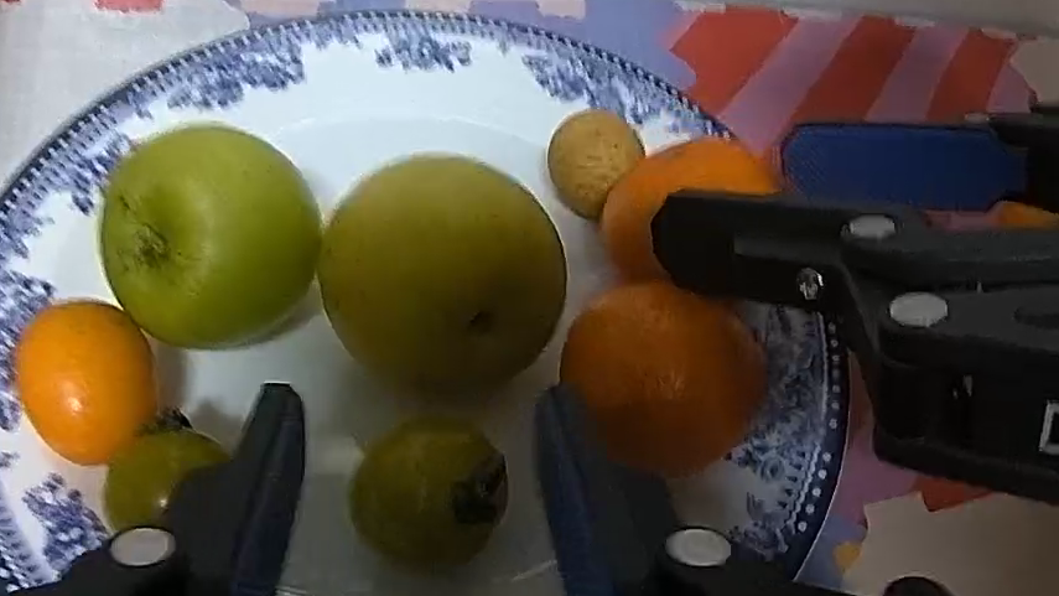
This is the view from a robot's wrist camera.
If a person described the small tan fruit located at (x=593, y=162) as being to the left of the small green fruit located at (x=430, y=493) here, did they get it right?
no

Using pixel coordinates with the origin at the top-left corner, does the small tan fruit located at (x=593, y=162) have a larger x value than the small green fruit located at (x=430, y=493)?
yes

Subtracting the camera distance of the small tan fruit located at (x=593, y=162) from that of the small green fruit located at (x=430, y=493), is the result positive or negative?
negative

